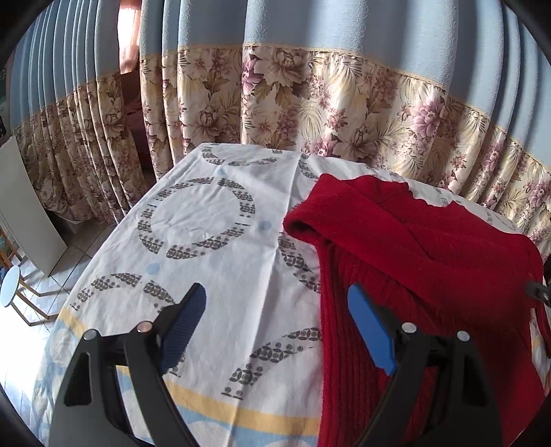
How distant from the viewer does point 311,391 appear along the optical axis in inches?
5.13

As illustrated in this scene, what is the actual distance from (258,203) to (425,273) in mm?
235

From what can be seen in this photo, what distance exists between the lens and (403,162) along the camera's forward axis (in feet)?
1.640

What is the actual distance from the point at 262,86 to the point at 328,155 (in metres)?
0.262

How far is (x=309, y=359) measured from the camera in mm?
152

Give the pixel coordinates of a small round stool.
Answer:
[8,289]

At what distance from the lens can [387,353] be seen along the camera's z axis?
0.063 m

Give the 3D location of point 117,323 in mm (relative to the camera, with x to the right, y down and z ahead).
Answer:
(-157, 97, 149)

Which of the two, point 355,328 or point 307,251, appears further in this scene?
point 307,251

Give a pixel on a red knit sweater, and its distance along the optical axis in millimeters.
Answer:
(430,258), 219 millimeters

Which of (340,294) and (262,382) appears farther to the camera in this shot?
(340,294)

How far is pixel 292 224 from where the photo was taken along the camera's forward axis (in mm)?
248

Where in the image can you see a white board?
(27, 206)

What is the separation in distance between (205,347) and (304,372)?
3.36 inches

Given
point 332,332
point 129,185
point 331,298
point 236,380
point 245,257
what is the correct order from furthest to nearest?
1. point 129,185
2. point 245,257
3. point 331,298
4. point 332,332
5. point 236,380

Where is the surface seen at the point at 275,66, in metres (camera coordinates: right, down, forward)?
(-0.002, -0.425, 0.447)

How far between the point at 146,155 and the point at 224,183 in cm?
84.8

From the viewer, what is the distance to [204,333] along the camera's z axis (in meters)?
0.161

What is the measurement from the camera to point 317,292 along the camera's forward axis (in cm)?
20.2

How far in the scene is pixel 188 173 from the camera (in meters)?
0.346
